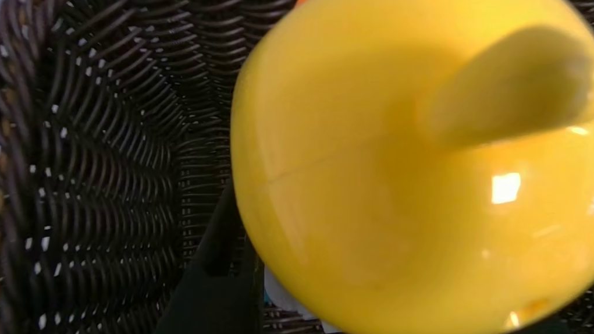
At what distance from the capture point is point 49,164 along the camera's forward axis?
12.8 cm

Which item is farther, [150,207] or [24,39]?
[150,207]

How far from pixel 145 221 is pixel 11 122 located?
78 millimetres

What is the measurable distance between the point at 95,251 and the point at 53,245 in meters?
0.021

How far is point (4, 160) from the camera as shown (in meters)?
0.115

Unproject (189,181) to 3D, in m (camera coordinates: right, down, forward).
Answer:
(-0.062, 0.008, 0.217)

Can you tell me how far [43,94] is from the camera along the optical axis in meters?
0.129

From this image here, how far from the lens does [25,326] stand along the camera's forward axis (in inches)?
4.30

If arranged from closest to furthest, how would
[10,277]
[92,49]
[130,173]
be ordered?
[10,277] < [92,49] < [130,173]

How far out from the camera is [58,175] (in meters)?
0.131

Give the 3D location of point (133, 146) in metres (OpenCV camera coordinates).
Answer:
(-0.078, -0.010, 0.181)

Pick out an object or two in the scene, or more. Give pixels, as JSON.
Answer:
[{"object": "yellow toy", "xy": [398, 184]}]

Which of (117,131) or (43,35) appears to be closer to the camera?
(43,35)

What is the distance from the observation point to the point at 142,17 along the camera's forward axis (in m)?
0.153

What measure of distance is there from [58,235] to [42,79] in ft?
0.177

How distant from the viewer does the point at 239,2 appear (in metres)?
0.153

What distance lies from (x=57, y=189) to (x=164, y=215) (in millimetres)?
73

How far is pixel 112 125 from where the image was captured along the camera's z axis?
16.4 centimetres
